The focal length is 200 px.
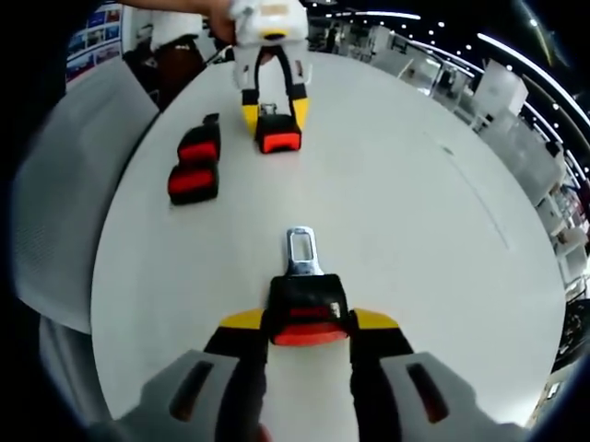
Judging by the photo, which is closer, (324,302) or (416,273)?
(324,302)

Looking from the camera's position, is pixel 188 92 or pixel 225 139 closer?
pixel 225 139

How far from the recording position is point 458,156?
33.8cm

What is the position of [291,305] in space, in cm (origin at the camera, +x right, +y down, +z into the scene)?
(-0.6, 4.7, 11.0)

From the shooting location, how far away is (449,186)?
25.0 cm

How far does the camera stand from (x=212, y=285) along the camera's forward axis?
0.443 ft

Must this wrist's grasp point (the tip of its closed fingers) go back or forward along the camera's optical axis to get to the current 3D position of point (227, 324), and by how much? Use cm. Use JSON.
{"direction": "back", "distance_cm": 4.3}

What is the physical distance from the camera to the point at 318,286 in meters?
0.120

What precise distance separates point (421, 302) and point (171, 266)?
223mm

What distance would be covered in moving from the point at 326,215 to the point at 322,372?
0.450 feet

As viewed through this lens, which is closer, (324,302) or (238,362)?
(238,362)

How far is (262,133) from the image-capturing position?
20.7 cm

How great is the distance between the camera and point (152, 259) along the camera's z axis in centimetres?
13.7

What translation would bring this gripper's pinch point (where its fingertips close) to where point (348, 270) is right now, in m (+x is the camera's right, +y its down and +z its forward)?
(0.035, -0.025, 0.030)

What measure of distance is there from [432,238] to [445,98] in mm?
5610

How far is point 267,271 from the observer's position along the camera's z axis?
148mm

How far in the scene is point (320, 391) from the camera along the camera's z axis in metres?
0.100

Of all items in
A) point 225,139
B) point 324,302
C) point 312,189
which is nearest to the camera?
point 324,302

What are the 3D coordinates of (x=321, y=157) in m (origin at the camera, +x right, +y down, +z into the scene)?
(0.025, -0.088, 0.236)

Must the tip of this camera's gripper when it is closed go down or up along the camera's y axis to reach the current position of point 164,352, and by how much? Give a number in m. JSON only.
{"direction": "down", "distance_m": 0.034}

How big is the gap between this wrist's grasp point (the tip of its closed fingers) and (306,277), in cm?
2.8

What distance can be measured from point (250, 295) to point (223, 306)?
0.023 meters

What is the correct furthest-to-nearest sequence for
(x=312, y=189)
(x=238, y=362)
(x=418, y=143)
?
(x=418, y=143) > (x=312, y=189) > (x=238, y=362)

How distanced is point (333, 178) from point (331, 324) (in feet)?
0.521

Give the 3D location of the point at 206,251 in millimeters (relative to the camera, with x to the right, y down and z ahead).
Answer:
(-79, 22, 150)

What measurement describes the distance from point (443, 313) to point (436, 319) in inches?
0.49

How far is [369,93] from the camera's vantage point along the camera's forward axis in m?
0.467
